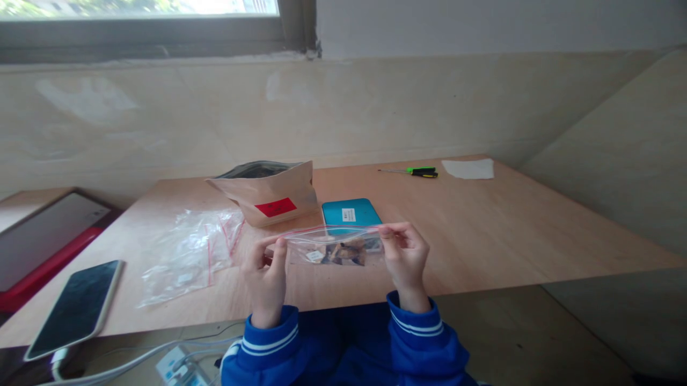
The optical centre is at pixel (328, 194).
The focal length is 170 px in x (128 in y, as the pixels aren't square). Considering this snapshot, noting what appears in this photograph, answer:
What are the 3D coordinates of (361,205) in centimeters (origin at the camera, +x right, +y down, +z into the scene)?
(8.6, 3.8, 44.1)

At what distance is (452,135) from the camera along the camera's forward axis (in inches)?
22.80

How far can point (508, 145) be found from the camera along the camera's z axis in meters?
0.606

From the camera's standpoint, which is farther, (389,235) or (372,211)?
(372,211)

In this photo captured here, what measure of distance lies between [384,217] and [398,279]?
23.9 centimetres

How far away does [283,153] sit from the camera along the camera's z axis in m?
0.564

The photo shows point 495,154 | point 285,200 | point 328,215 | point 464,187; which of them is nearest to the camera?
point 285,200

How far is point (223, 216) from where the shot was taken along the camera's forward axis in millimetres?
429

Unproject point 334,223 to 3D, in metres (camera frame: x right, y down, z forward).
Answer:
(0.016, 0.091, 0.398)

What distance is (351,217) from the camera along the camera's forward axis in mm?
410

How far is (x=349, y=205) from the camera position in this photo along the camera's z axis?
441mm

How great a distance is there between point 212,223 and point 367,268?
37.2 centimetres

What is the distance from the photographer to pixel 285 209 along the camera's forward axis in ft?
1.198

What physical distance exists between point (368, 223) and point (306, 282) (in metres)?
0.201

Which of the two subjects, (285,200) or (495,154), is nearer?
(285,200)

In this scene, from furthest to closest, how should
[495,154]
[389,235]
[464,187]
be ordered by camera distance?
1. [495,154]
2. [464,187]
3. [389,235]

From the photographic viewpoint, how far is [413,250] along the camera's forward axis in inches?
8.74

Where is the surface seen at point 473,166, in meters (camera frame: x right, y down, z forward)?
(0.509, -0.129, 0.601)

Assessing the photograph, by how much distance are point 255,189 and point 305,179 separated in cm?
9.1

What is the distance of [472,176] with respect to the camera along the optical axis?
560 millimetres

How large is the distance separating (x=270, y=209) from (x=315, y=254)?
0.534 ft

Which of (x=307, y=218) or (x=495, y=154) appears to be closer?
(x=307, y=218)

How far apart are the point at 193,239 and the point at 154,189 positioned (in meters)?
0.363
